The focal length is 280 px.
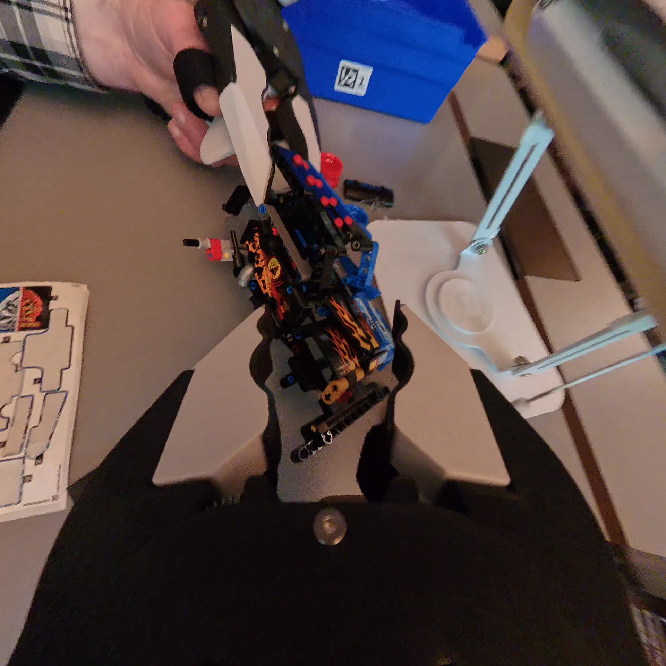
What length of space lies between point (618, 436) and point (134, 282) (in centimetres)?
45.9

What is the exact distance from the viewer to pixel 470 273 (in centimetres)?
30.3

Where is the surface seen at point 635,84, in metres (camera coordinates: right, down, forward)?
(0.128, -0.105, 0.118)

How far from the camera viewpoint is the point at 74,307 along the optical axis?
193 millimetres

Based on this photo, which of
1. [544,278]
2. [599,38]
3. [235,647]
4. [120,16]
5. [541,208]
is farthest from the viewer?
[541,208]

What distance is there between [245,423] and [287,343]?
0.327ft

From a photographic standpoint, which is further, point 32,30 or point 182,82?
point 32,30

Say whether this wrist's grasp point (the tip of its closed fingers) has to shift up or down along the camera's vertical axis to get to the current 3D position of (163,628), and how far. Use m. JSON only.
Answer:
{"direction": "down", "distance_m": 0.056}

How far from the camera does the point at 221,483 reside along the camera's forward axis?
6.2cm

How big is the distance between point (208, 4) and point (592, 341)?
28.7cm

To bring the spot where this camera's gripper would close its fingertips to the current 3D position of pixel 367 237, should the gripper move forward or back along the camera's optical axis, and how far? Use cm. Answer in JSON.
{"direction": "forward", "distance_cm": 1.8}

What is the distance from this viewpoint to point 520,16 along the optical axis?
7.20 inches

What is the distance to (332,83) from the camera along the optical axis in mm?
351

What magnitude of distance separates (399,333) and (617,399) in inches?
13.26

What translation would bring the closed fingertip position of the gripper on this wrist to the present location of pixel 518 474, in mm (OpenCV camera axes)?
(40, 46, -91)

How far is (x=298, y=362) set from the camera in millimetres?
167

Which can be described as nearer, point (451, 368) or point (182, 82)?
point (451, 368)

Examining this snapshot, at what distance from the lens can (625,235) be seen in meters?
0.122

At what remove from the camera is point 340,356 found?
5.90 inches

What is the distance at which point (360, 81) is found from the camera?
0.351 m

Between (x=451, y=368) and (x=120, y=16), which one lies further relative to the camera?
(x=120, y=16)

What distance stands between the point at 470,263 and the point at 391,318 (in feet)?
0.421

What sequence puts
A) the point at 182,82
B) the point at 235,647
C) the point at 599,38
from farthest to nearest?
the point at 182,82 > the point at 599,38 > the point at 235,647

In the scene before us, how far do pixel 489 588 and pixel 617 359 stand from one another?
41.0 centimetres

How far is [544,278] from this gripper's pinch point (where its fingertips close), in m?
0.327

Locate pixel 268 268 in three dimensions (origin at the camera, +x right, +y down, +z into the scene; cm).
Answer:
(-3.7, -3.7, 15.9)

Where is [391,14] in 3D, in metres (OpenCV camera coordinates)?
(0.061, -0.331, 0.290)
